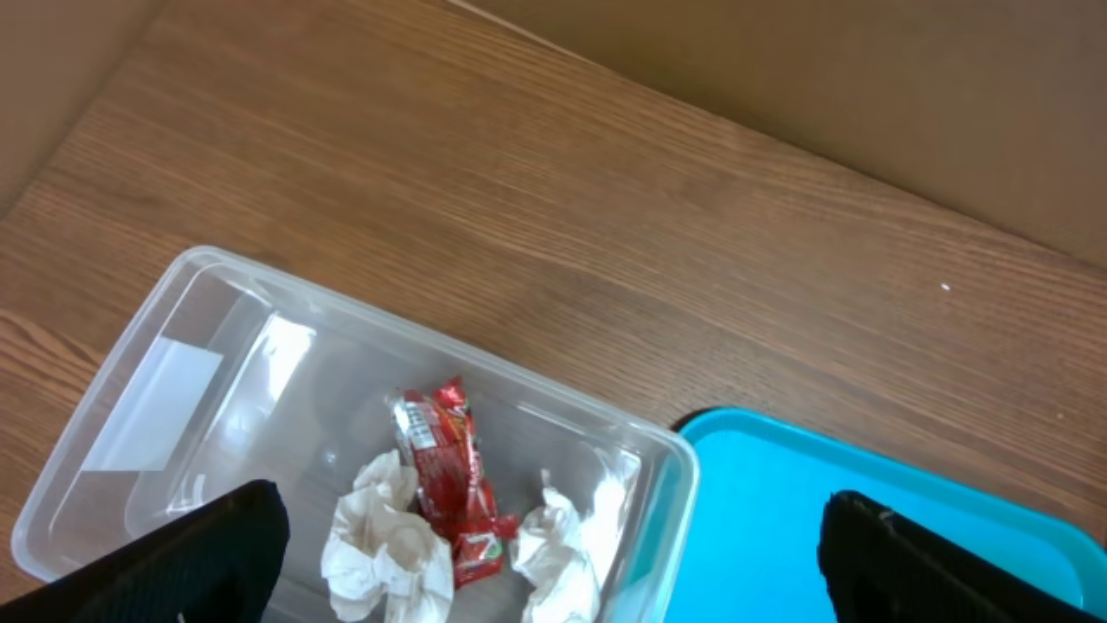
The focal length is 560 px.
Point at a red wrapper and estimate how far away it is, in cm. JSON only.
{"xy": [436, 431], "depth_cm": 36.0}
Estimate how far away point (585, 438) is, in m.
0.392
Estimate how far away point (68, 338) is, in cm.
41.3
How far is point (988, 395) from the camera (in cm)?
40.7
